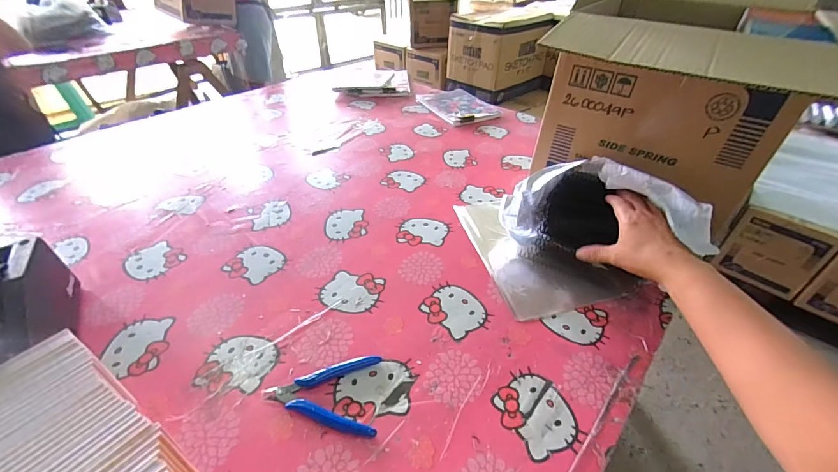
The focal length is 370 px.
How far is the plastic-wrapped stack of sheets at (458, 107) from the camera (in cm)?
103.7
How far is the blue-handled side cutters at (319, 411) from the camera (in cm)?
39.2
